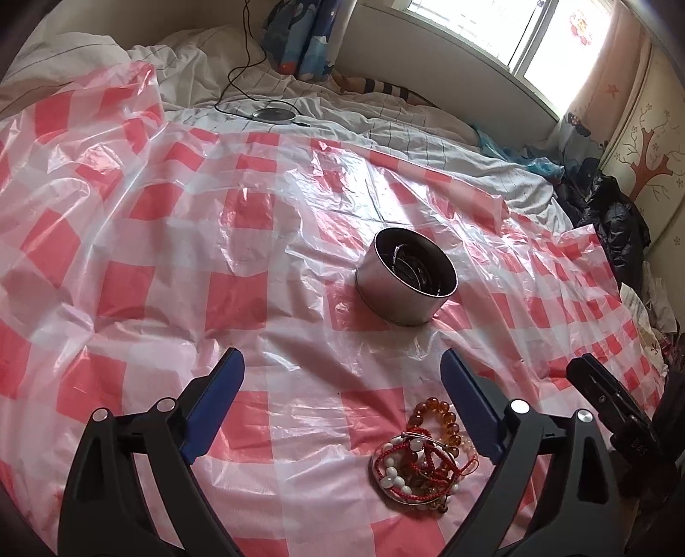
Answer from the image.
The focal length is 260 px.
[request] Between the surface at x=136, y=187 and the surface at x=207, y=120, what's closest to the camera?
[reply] the surface at x=136, y=187
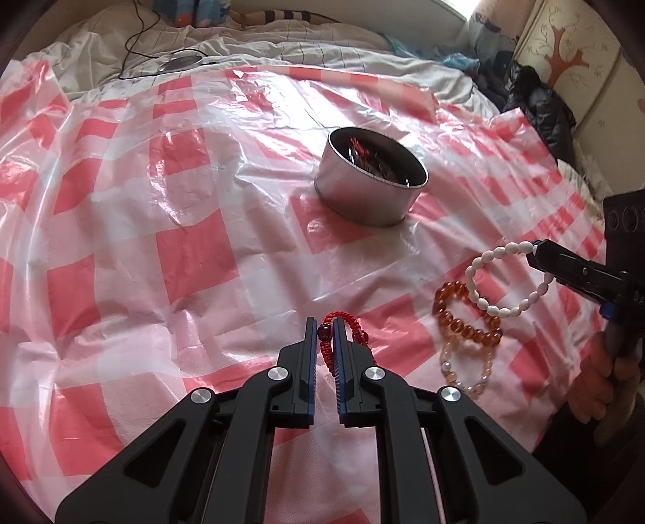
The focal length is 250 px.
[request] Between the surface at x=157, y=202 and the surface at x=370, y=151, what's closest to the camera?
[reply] the surface at x=157, y=202
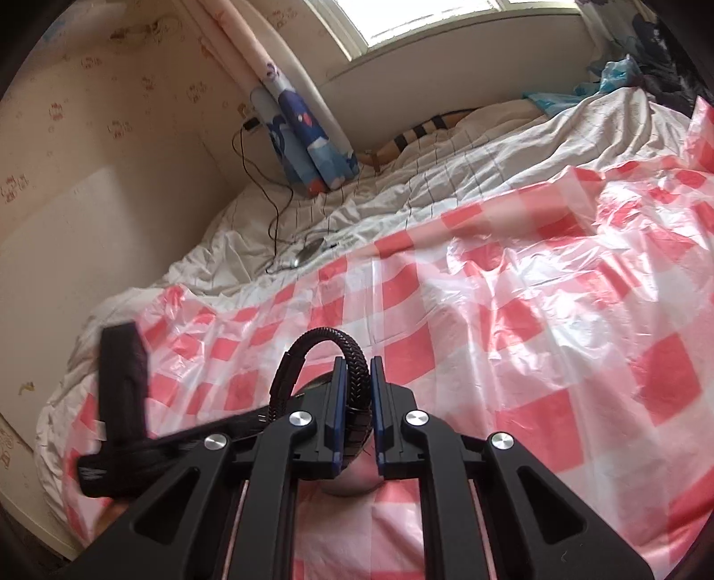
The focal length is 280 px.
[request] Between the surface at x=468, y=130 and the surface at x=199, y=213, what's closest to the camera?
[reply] the surface at x=468, y=130
